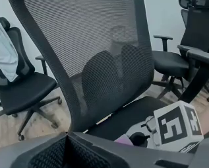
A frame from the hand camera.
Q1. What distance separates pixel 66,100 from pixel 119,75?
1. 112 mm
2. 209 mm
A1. 2. 209 mm

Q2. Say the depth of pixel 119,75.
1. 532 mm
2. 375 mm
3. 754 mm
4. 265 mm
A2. 2. 375 mm

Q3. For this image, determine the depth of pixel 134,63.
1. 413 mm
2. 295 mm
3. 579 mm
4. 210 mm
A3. 1. 413 mm

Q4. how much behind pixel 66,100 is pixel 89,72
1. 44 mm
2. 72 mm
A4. 1. 44 mm

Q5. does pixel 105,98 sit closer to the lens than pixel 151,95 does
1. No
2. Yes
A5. 2. Yes

